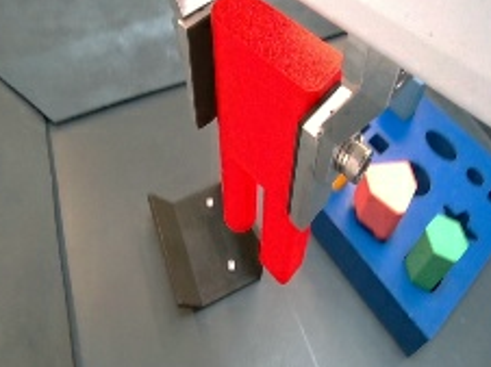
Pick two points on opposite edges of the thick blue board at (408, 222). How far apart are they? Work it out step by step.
Real span ~ 23.6 cm
Edge pixels: (352, 283), (481, 145)
Apparent span = sqrt((481 - 352)**2 + (283 - 145)**2) = 189 px
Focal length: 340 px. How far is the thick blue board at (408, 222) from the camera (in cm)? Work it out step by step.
Distance from the camera = focal length * real span / apparent span = 340 * 23.6 / 189 = 42.5 cm
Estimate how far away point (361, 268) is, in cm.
39.2
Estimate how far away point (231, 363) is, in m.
0.38
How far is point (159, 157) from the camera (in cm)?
49.7
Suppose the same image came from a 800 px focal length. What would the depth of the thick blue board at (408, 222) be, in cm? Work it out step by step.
Distance from the camera = focal length * real span / apparent span = 800 * 23.6 / 189 = 99.9 cm
